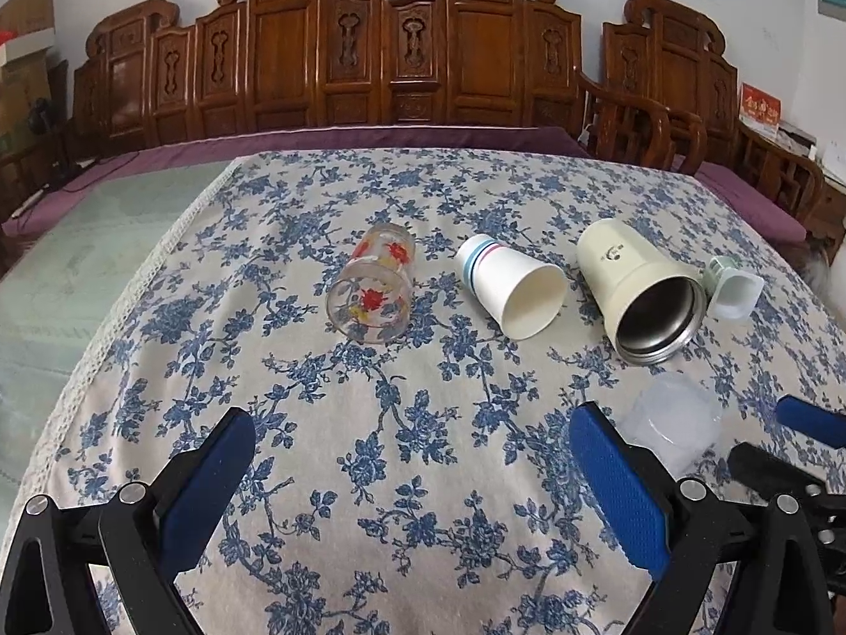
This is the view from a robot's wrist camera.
The camera sees the small white plastic cup located at 674,418 at a depth of 167 mm.
The width across the white paper cup located at 518,289 works out to 57 mm.
End to end, the white paper cup located at 518,289 spans about 100 mm.
In camera coordinates, the cream tumbler located at 646,306 has a depth of 315 mm.
